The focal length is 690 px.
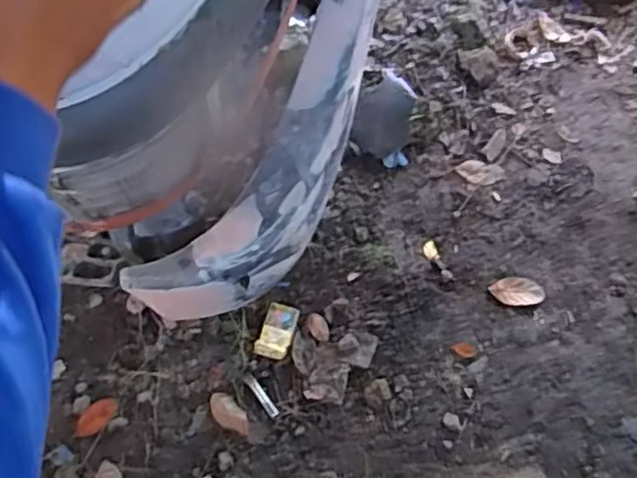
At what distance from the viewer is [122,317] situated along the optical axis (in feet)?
4.507

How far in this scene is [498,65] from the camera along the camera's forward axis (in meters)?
1.667

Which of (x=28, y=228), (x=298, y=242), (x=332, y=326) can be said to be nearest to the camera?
(x=28, y=228)

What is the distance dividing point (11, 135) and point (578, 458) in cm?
121.8

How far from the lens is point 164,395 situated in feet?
4.348

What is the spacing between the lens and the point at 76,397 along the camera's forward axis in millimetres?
1324

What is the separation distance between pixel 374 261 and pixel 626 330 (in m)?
0.520

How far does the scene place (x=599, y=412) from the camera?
130.1cm

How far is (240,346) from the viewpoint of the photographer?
1362 mm

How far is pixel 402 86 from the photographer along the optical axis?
1.576 metres

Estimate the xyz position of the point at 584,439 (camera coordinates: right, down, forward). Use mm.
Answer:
(494, 373, 1281)

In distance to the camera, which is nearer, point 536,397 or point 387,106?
point 536,397

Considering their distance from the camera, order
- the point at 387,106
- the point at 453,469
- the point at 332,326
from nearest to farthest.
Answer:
1. the point at 453,469
2. the point at 332,326
3. the point at 387,106

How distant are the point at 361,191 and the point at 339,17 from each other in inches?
24.47

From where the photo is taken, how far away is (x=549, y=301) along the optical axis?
140.2 cm

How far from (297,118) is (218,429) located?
0.698m

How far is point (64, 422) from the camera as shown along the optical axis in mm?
1310

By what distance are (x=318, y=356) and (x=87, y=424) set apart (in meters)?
0.443

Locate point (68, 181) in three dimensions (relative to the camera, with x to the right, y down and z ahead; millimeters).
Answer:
(-211, -48, 591)

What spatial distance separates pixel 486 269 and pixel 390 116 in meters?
0.398

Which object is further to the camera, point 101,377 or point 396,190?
point 396,190

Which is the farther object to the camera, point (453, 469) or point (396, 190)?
point (396, 190)

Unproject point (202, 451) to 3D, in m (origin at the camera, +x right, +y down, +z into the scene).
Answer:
(-0.214, 0.392, 1.285)
